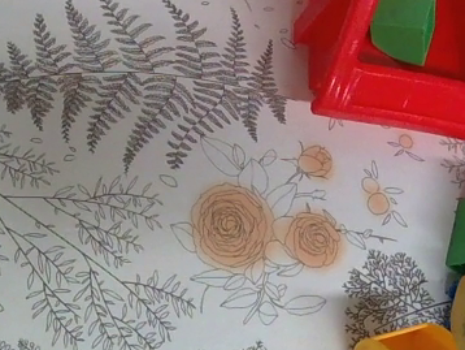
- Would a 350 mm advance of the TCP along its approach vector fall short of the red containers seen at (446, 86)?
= no
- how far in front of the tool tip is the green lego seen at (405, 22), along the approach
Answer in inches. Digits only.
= 7.9
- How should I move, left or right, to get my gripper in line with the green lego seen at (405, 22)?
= right
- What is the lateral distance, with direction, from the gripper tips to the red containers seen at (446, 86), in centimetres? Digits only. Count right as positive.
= 11.9
